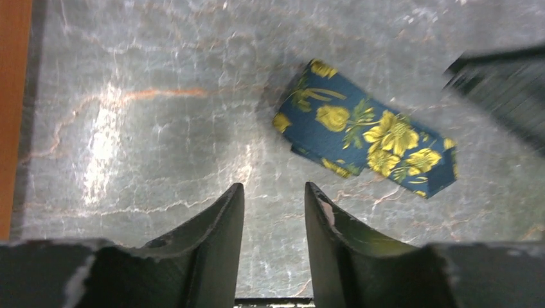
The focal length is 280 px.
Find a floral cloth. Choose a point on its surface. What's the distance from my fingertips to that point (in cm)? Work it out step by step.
Where the fingertips would meet: pixel (273, 189), depth ≈ 14.9 cm
Floral cloth: pixel (349, 133), depth ≈ 18.9 cm
Forward = object depth - fingertip depth = 18.9 - 14.9 = 4.0 cm
Right of the fingertips ≈ 5.1 cm
Down from the fingertips ≈ -3.3 cm
Straight-line distance = √(forward² + right² + down²) = √(4.0² + 5.1² + (-3.3)²) = 7.3 cm
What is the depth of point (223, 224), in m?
0.092
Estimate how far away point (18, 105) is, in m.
0.163
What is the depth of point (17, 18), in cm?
14.8
